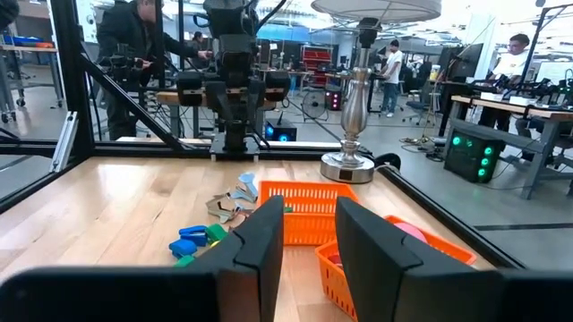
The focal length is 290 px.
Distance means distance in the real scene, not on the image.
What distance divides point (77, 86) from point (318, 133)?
321.2 centimetres

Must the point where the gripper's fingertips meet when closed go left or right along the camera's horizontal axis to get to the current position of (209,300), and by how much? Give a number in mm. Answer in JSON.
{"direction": "left", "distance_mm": 19}

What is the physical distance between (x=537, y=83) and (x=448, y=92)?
91.9 cm

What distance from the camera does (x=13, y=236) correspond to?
38.5 centimetres

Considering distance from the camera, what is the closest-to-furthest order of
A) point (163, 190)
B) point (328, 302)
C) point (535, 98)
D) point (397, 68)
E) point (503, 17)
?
point (328, 302)
point (163, 190)
point (535, 98)
point (503, 17)
point (397, 68)

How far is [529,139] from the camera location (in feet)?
9.365

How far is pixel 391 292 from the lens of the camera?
6.3 centimetres

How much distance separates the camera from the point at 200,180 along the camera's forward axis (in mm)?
607

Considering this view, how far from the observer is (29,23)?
151.22 inches

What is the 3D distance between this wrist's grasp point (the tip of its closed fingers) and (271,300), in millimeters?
39

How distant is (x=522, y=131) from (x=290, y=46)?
3.155m

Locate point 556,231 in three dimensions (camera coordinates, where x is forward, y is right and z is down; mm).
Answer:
(2168, 2033, 536)

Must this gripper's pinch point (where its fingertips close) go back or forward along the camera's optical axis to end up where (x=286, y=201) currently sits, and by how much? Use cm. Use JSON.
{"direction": "forward", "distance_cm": 38.2}

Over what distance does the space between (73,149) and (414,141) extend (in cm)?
387.4

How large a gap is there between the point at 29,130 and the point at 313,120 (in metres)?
3.242

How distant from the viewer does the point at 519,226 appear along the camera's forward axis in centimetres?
219.1

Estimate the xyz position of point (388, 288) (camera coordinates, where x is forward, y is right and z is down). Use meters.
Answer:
(0.065, 0.023, 0.029)

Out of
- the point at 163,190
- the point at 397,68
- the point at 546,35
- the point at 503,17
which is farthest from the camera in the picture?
the point at 397,68

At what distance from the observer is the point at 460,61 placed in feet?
12.031

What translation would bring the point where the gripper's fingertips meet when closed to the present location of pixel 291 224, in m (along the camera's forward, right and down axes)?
(0.285, -0.003, 0.068)

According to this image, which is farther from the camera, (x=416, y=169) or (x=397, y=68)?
(x=397, y=68)

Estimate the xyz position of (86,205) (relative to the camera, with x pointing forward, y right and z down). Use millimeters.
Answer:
(475, -328, 74)

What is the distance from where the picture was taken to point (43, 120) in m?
3.295

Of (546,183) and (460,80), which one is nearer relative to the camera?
(546,183)

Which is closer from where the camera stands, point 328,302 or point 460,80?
point 328,302

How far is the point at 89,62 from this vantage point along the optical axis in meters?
0.645

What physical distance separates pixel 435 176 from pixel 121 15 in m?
3.130
